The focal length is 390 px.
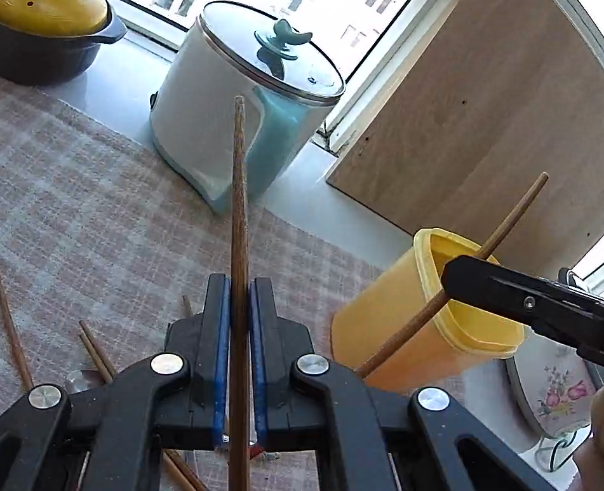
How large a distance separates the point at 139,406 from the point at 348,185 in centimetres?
50.6

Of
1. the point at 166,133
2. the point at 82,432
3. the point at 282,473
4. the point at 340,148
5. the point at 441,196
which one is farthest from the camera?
the point at 340,148

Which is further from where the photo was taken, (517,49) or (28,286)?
(517,49)

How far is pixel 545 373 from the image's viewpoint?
47.6cm

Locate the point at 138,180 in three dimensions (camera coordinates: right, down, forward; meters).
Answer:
(-0.156, -0.060, 0.349)

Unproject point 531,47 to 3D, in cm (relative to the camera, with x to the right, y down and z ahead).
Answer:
(32.4, -24.5, 41.5)

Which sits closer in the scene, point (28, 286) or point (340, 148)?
point (28, 286)

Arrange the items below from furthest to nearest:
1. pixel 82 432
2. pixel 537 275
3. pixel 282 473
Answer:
1. pixel 537 275
2. pixel 282 473
3. pixel 82 432

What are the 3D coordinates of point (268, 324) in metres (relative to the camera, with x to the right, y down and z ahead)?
(-0.008, 0.020, 0.097)

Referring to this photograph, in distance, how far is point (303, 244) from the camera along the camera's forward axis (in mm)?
439

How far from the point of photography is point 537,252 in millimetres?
636

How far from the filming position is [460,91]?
1.507ft

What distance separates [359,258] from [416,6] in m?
0.354

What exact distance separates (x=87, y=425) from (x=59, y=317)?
0.726ft

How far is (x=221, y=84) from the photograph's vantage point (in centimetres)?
30.6

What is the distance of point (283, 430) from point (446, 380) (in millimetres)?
447

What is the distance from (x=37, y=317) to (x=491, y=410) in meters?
0.562

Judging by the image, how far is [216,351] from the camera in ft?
0.279

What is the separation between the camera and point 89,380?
9.07 inches

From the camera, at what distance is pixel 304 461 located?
295mm

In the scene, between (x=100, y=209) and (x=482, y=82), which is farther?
(x=482, y=82)

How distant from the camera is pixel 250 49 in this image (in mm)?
314

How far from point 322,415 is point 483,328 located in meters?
0.353
